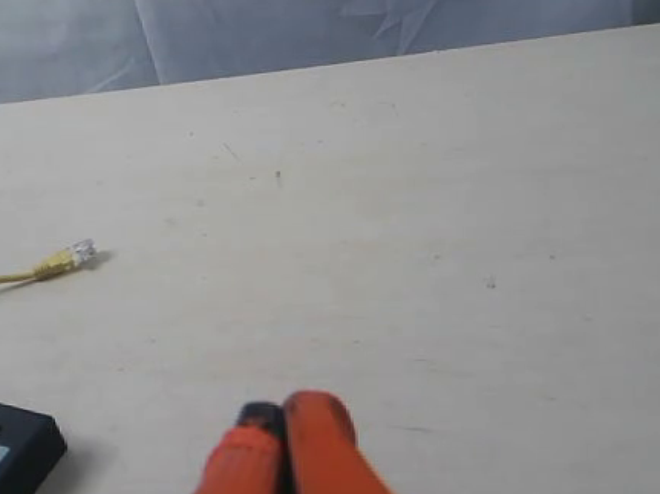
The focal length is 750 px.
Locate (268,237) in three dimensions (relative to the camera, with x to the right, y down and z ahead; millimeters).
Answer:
(-39, -6, 474)

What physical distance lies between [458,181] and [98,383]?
0.26 metres

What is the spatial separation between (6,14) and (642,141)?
641 millimetres

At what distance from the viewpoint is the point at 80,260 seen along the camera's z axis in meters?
0.48

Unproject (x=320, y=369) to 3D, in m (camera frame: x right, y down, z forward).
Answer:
(-0.005, 0.061, 0.376)

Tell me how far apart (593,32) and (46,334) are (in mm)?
507

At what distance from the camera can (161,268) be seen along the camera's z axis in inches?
18.15

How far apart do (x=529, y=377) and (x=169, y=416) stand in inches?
6.74

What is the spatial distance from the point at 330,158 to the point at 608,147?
0.18m

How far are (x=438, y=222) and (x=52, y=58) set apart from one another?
21.56 inches

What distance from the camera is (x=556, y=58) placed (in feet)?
2.06

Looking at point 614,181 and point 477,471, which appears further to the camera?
point 614,181

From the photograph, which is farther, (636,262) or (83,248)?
(83,248)

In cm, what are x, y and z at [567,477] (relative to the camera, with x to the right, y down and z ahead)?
(9.5, 9.3, 31.2)

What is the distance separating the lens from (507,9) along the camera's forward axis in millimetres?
748

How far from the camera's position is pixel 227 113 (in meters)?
0.63

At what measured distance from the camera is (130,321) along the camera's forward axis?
0.42 meters

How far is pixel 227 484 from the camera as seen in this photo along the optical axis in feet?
0.29

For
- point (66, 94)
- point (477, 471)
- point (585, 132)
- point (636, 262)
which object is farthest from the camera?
point (66, 94)

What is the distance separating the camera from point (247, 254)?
0.46 m

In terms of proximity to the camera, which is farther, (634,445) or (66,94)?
(66,94)

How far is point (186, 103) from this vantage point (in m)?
0.66

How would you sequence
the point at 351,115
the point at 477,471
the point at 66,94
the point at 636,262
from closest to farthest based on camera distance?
the point at 477,471 < the point at 636,262 < the point at 351,115 < the point at 66,94
